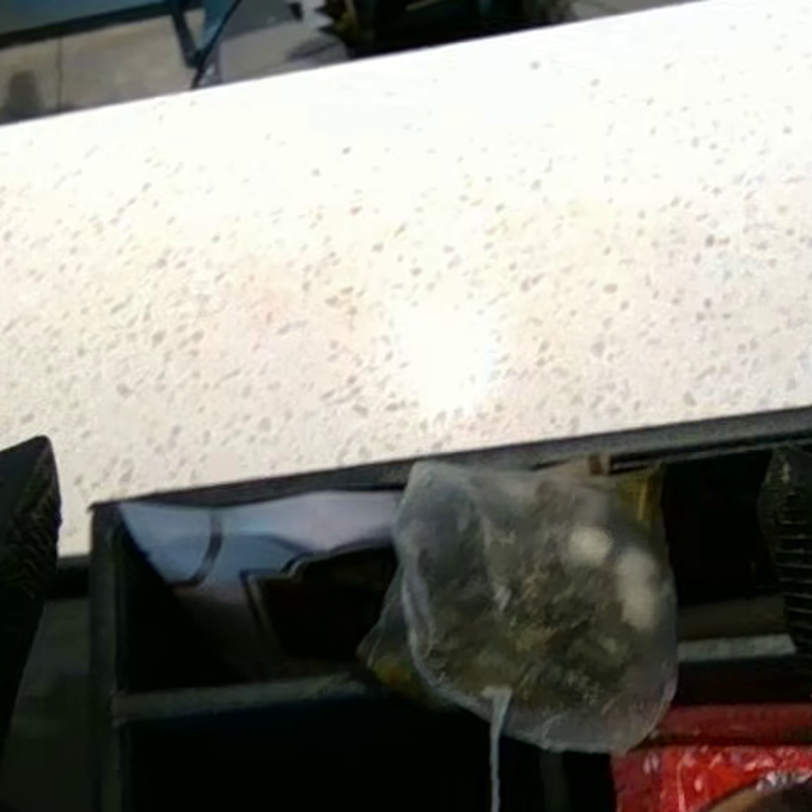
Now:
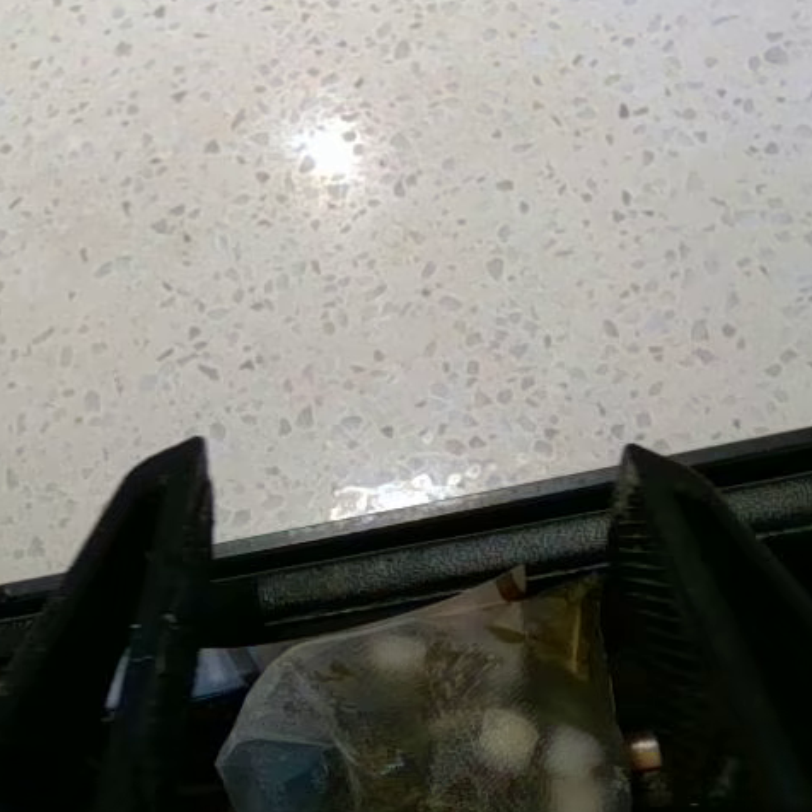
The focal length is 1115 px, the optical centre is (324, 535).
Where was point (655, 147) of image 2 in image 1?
[734, 268]
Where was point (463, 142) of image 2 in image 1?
[579, 255]
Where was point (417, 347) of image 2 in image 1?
[530, 403]
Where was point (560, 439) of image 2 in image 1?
hidden
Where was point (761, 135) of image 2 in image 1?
out of view
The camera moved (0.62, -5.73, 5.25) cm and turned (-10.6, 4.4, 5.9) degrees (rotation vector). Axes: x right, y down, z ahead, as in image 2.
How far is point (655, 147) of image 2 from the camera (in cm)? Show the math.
In image 1: (734, 268)
Lens distortion: small
With the camera's turn undone = (734, 268) rotated by (10.6, -4.4, -5.9) degrees = (622, 8)
Shift in y = 8 - 147 = -139 px
Pixels from centre = 8 - 535 = -527 px
Depth = (focal length * move down - pixels from centre * move ahead) / shift = (1115 * (-5.73) - (-527) * 5.25) / (-139) = (-6388.95 - (-2766.75)) / (-139) = -3622.2 / (-139) = 26.1 cm
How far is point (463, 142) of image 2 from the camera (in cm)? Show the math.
In image 1: (579, 255)
Lens distortion: small
With the camera's turn undone = (579, 255) rotated by (10.6, -4.4, -5.9) degrees = (462, 6)
Shift in y = 6 - 142 = -136 px
Pixels from centre = 6 - 535 = -529 px
Depth = (focal length * move down - pixels from centre * move ahead) / shift = (1115 * (-5.73) - (-529) * 5.25) / (-136) = (-6388.95 - (-2777.25)) / (-136) = -3611.7 / (-136) = 26.6 cm
